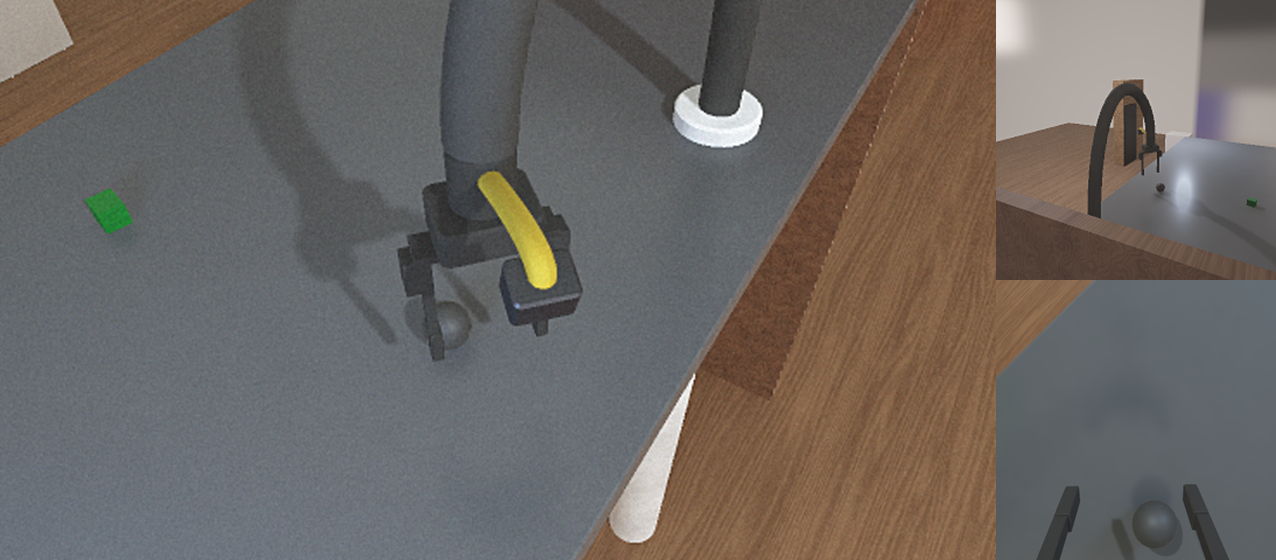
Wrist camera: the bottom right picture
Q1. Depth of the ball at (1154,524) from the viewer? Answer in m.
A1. 0.221

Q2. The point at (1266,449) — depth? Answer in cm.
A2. 24.3

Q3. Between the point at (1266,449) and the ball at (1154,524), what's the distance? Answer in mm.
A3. 117

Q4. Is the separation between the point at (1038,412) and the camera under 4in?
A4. No

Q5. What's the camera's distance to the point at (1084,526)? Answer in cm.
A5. 26.3

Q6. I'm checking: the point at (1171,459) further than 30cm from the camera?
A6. No

